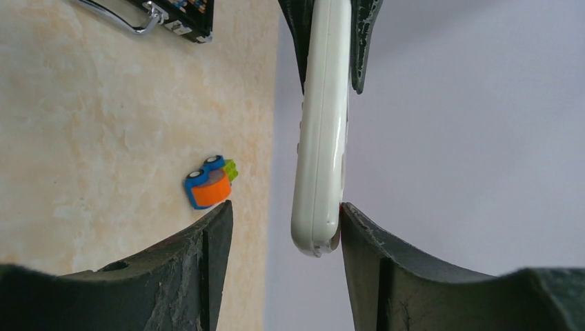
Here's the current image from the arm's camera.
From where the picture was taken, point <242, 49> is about 23.9 inches away.
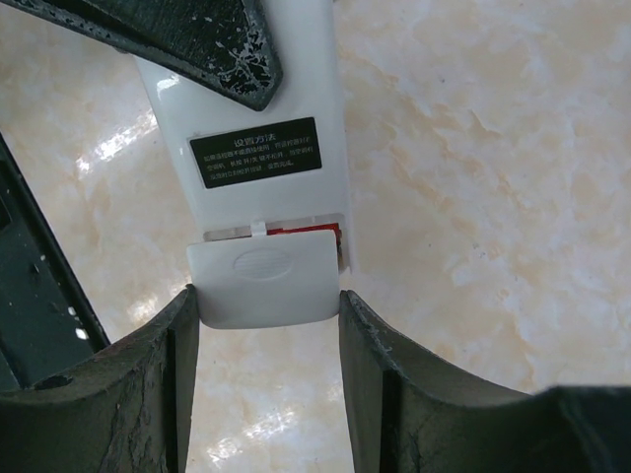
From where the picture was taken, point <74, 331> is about 11.8 inches away.
